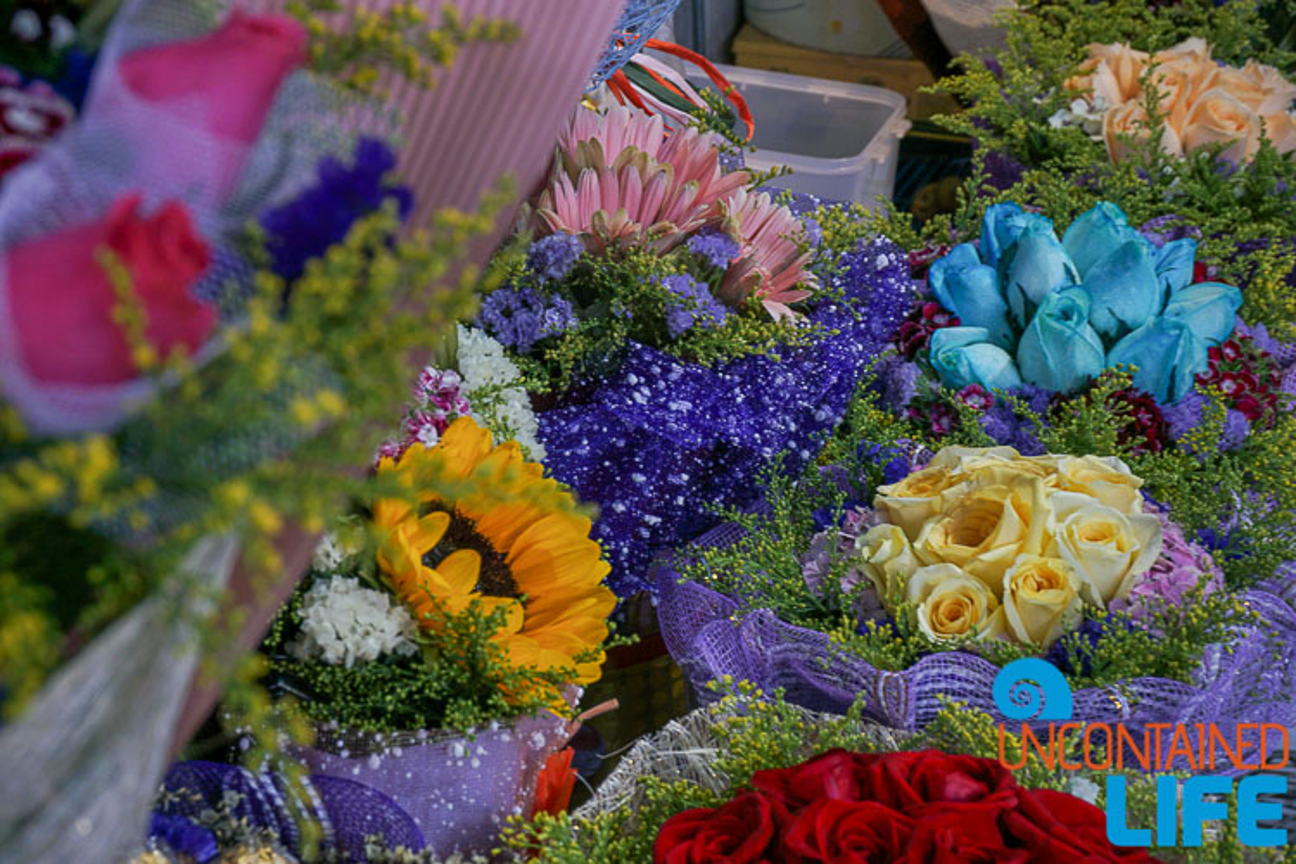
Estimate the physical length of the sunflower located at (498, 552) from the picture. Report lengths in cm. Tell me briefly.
Looks like 15.2 cm.

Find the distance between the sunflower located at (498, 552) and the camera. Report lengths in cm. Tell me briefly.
Close to 94.8 cm.

